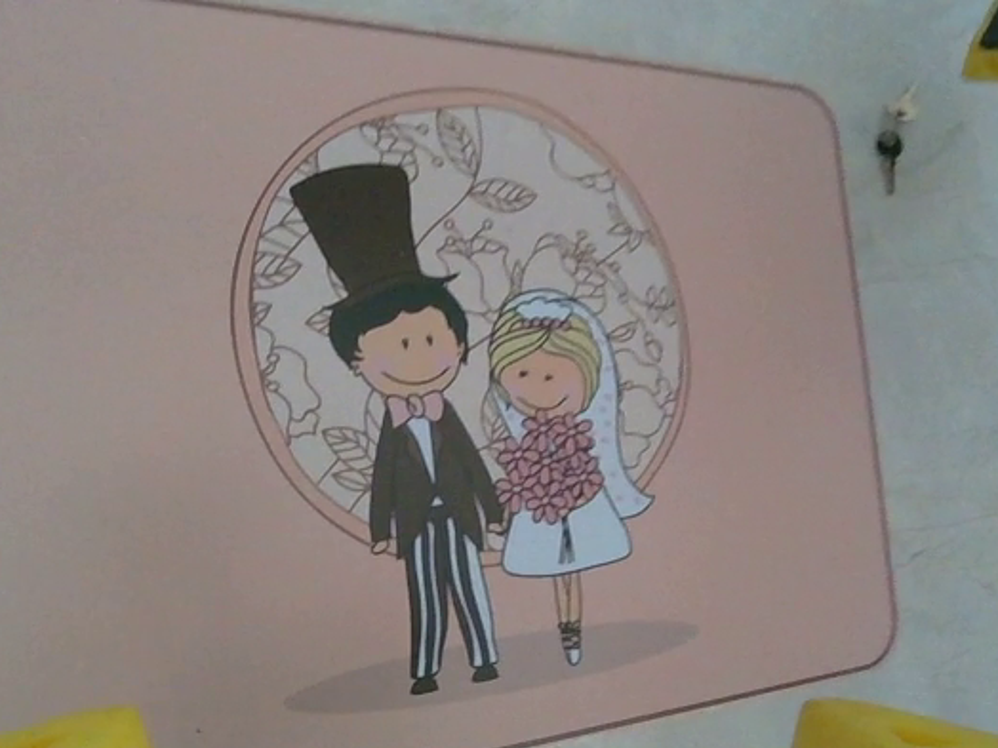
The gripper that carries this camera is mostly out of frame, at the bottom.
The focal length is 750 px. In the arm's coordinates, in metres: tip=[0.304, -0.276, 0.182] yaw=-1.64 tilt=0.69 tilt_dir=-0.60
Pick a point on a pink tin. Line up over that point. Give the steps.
Pink tin: pixel (94, 381)
Spot straight below the gripper: (334, 665)
Offset right in the image ≈ -0.050 m
Offset up in the image ≈ 0.059 m
Image right, in the arm's axes = (cos(yaw), sin(yaw)) = (cos(-1.64), sin(-1.64)) = (-0.069, -0.998)
Image up, in the arm's axes = (-sin(yaw), cos(yaw)) = (0.998, -0.069)
Move = offset right × image right + offset up × image up = -0.050 × (-0.069, -0.998) + 0.059 × (0.998, -0.069) = (0.062, 0.046) m
New position = tip + move = (0.304, -0.276) + (0.062, 0.046) = (0.366, -0.230) m
Length of the move = √(0.062² + 0.046²) = 0.077 m
Lined up before the move (within 0.02 m)? 0.077 ≥ 0.02, so no
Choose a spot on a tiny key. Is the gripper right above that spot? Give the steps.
Tiny key: pixel (892, 149)
Spot straight below the gripper: (334, 665)
Offset right in the image ≈ 0.283 m
Offset up in the image ≈ 0.215 m
Image right, in the arm's axes = (cos(yaw), sin(yaw)) = (cos(-1.64), sin(-1.64)) = (-0.069, -0.998)
Image up, in the arm's axes = (-sin(yaw), cos(yaw)) = (0.998, -0.069)
Move = offset right × image right + offset up × image up = 0.283 × (-0.069, -0.998) + 0.215 × (0.998, -0.069) = (0.195, -0.297) m
New position = tip + move = (0.304, -0.276) + (0.195, -0.297) = (0.499, -0.573) m
Length of the move = √(0.195² + (-0.297)²) = 0.355 m
Lined up (within 0.02 m)? 0.355 ≥ 0.02, so no
